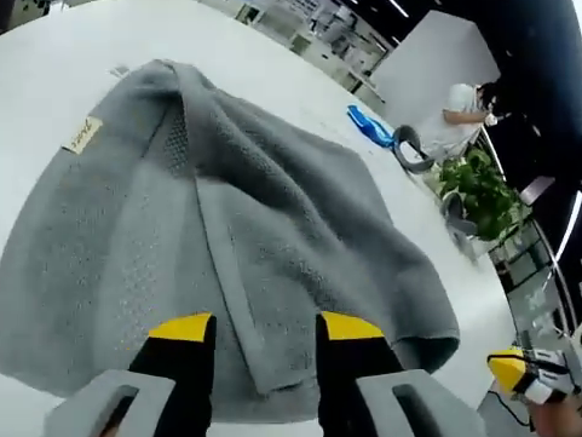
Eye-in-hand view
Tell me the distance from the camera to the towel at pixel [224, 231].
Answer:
0.174 metres
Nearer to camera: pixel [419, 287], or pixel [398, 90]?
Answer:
pixel [419, 287]
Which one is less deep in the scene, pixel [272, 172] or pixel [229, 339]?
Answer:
pixel [229, 339]
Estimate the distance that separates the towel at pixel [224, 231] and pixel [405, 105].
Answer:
3.412 metres
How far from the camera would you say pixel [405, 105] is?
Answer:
2.851 metres
